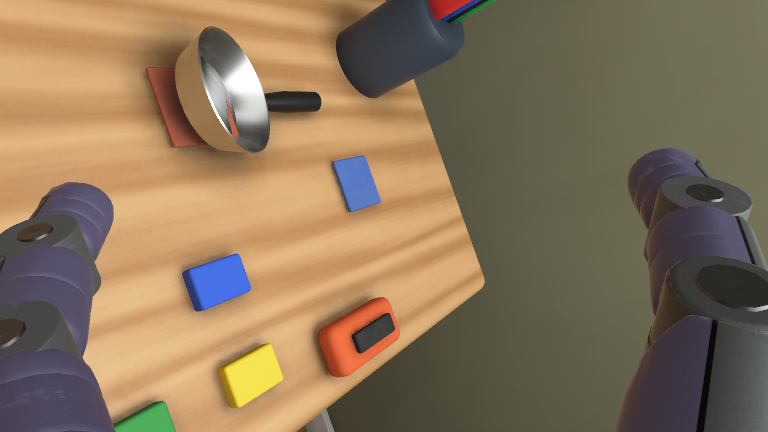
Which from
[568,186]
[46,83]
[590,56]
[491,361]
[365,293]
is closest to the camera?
[46,83]

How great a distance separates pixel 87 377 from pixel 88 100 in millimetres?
371

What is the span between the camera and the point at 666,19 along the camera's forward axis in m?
0.79

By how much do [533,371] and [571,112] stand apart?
1.635 feet

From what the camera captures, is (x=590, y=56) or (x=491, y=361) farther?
(x=491, y=361)

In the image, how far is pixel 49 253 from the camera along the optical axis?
10.4 cm

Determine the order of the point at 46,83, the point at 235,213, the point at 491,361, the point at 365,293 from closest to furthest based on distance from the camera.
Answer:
the point at 46,83
the point at 235,213
the point at 365,293
the point at 491,361

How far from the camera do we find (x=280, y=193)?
0.51 m

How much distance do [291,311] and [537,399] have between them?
2.378 feet

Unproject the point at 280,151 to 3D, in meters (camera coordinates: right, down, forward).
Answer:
(-0.104, -0.065, 0.529)

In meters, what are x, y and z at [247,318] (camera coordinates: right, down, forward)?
(-0.116, 0.087, 0.446)

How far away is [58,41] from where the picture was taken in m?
0.39

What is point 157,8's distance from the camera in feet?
1.51

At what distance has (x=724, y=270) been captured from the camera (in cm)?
8.6

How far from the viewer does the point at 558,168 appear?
920mm

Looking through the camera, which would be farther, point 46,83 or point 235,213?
point 235,213

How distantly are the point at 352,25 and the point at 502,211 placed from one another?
1.609ft

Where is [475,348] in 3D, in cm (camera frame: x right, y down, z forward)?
(18.9, 27.4, 108.9)

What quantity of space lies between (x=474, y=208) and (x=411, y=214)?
0.37 metres

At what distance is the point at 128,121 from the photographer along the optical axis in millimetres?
411

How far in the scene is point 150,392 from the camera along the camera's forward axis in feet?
1.21

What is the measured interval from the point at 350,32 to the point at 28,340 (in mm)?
609

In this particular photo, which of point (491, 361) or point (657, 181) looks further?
point (491, 361)
